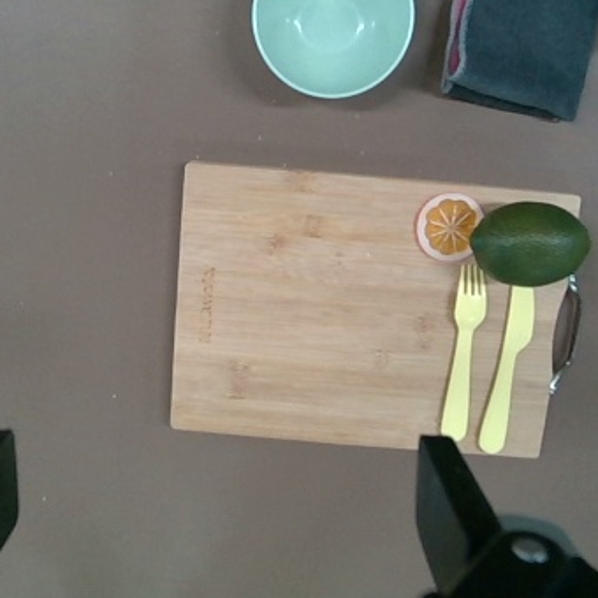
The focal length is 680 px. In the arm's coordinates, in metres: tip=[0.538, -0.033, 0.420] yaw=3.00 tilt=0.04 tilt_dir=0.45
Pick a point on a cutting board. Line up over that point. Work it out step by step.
Cutting board: pixel (301, 308)
Spot straight below the gripper: (267, 207)
Gap right in the image ≈ 0.029 m
Gap up in the image ≈ -0.087 m
Image right, in the arm's axes = (cos(yaw), sin(yaw)) = (cos(3.00), sin(3.00)) = (-0.990, 0.141)
Image up, in the arm's axes = (-sin(yaw), cos(yaw)) = (-0.141, -0.990)
Move = gap right × image right + gap up × image up = 0.029 × (-0.990, 0.141) + (-0.087) × (-0.141, -0.990) = (-0.016, 0.090) m
Target = tip + move = (0.538, -0.033) + (-0.016, 0.090) = (0.522, 0.057) m
Length of the move = √((-0.016)² + 0.090²) = 0.091 m
Lined up before the move (within 0.02 m)? 0.091 ≥ 0.02, so no
